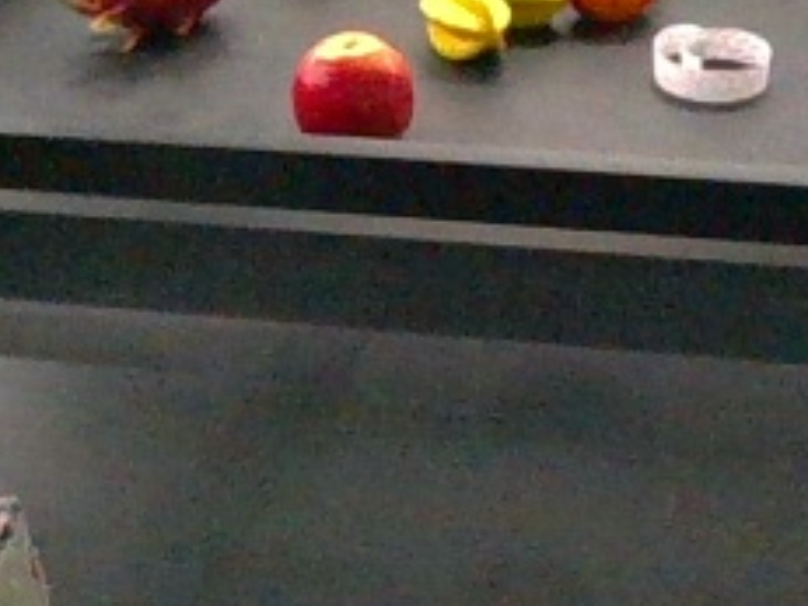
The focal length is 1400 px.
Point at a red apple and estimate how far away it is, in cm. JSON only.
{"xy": [355, 78], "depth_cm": 105.0}
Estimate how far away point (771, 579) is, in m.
0.678
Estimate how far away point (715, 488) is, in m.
0.733
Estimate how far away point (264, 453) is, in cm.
76.3
